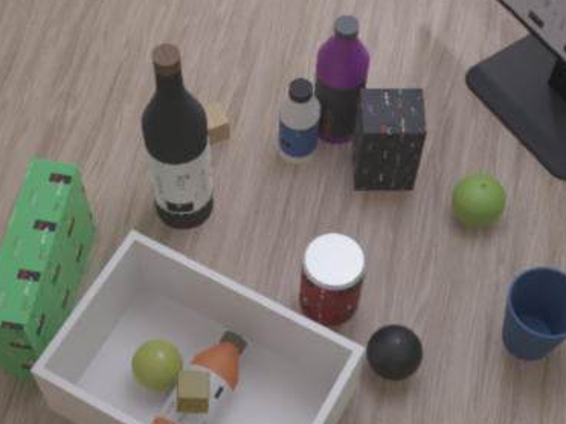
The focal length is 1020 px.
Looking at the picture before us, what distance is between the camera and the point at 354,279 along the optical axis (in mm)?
1156

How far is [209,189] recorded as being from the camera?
4.183 feet

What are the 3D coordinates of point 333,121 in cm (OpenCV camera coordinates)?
(6.6, -11.8, 134.0)

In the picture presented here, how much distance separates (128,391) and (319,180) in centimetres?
37.8

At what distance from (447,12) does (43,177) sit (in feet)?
2.185

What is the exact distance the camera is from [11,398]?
1.187m

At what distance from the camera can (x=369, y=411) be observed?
118.9cm

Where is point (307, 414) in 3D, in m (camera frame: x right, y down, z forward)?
(0.029, 0.236, 1.182)

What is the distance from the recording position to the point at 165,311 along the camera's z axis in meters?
1.246

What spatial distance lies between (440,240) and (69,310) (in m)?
0.475

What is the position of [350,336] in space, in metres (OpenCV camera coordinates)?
(0.082, 0.151, 1.238)

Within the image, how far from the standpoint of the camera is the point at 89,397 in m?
1.065

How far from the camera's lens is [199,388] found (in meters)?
1.095

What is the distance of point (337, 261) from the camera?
1.166 meters

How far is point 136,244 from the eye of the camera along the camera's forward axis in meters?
1.174
